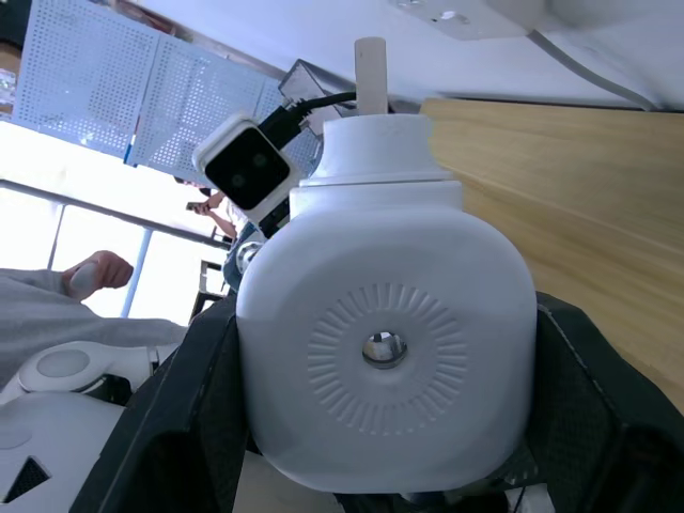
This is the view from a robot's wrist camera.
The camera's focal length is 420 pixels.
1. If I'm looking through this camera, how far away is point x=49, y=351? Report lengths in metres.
0.357 m
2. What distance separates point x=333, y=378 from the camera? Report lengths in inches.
3.1 in
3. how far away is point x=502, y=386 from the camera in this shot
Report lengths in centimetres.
7.8 cm
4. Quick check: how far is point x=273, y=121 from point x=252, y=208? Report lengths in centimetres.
5.2 cm
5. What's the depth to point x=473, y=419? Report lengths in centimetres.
8.0 cm
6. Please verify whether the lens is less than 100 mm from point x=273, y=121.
no
